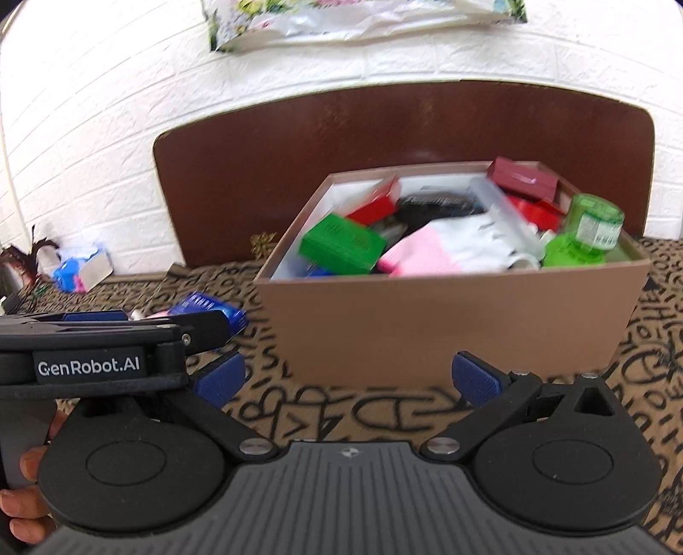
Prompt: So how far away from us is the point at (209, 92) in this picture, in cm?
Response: 40.8 centimetres.

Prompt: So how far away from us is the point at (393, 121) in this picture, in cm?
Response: 39.2 centimetres.

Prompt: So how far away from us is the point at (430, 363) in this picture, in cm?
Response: 23.8 centimetres.

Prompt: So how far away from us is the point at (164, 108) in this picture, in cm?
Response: 42.2 centimetres.

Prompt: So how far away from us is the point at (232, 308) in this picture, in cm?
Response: 36.1 centimetres.

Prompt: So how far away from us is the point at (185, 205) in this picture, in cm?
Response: 49.5 centimetres.

